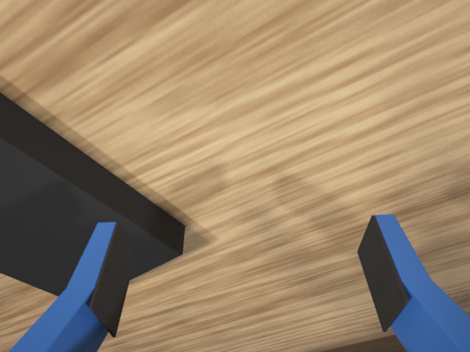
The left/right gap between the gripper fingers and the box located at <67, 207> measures 3.6 inches left.
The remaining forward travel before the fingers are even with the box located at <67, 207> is 1.7 inches.
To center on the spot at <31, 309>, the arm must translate left.
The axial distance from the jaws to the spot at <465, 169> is 3.0 inches.
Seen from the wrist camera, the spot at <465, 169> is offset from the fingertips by 5.4 inches right.
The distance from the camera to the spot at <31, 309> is 11.5 inches.
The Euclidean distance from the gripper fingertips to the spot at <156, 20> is 3.7 inches.
